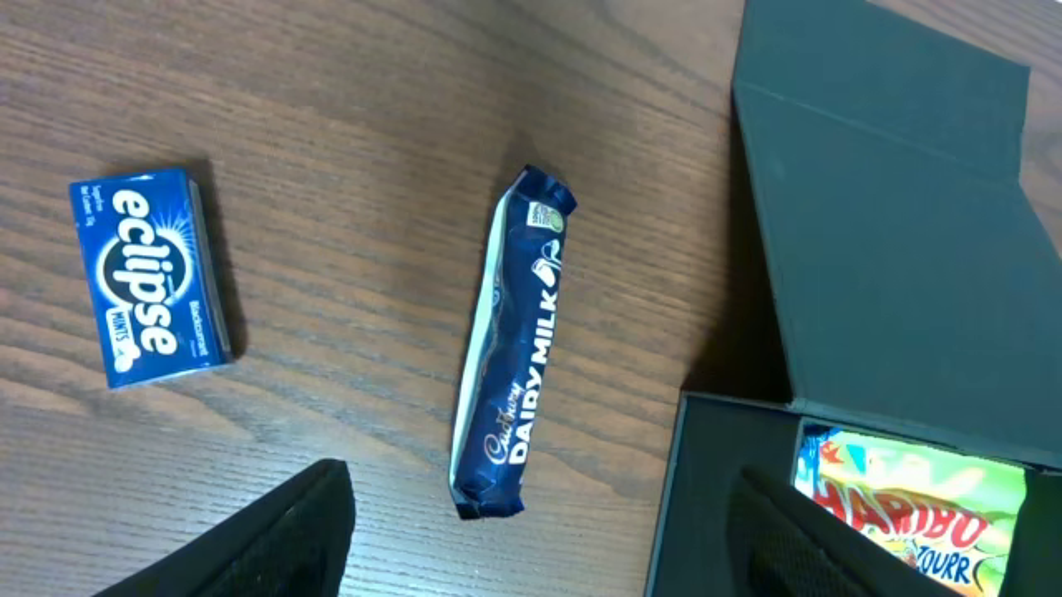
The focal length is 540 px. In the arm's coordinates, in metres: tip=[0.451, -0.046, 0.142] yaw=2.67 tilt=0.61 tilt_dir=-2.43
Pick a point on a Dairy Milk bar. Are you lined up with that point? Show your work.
Dairy Milk bar: pixel (518, 339)
Where the gripper would land if lowered vertically: (445, 407)
Error right in the image ≈ 0.027 m
Error up in the image ≈ 0.031 m
Image right, in the arm's axes = (cos(yaw), sin(yaw)) = (cos(2.67), sin(2.67)) = (-0.891, 0.454)
Image up, in the arm's axes = (-sin(yaw), cos(yaw)) = (-0.454, -0.891)
Move = error right × image right + error up × image up = 0.027 × (-0.891, 0.454) + 0.031 × (-0.454, -0.891) = (-0.038, -0.015) m
Goal = tip + move = (0.451, -0.046) + (-0.038, -0.015) = (0.413, -0.061) m
Length of the move = √((-0.038)² + (-0.015)²) = 0.041 m
Lined up (within 0.02 m)? 0.041 ≥ 0.02, so no
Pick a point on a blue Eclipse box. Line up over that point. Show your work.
Blue Eclipse box: pixel (150, 274)
Where the gripper would land if lowered vertically: (445, 407)
Error right in the image ≈ -0.110 m
Error up in the image ≈ 0.051 m
Image right, in the arm's axes = (cos(yaw), sin(yaw)) = (cos(2.67), sin(2.67)) = (-0.891, 0.454)
Image up, in the arm's axes = (-sin(yaw), cos(yaw)) = (-0.454, -0.891)
Move = error right × image right + error up × image up = -0.110 × (-0.891, 0.454) + 0.051 × (-0.454, -0.891) = (0.075, -0.095) m
Goal = tip + move = (0.451, -0.046) + (0.075, -0.095) = (0.526, -0.141) m
Length of the move = √(0.075² + (-0.095)²) = 0.121 m
Already lined up (within 0.02 m)? 0.121 ≥ 0.02, so no
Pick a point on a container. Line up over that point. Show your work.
Container: pixel (896, 216)
Where the gripper would land if lowered vertically: (445, 407)
Error right in the image ≈ 0.217 m
Error up in the image ≈ 0.095 m
Image right, in the arm's axes = (cos(yaw), sin(yaw)) = (cos(2.67), sin(2.67)) = (-0.891, 0.454)
Image up, in the arm's axes = (-sin(yaw), cos(yaw)) = (-0.454, -0.891)
Move = error right × image right + error up × image up = 0.217 × (-0.891, 0.454) + 0.095 × (-0.454, -0.891) = (-0.236, 0.014) m
Goal = tip + move = (0.451, -0.046) + (-0.236, 0.014) = (0.215, -0.032) m
Length of the move = √((-0.236)² + 0.014²) = 0.236 m
Already lined up (within 0.02 m)? 0.236 ≥ 0.02, so no
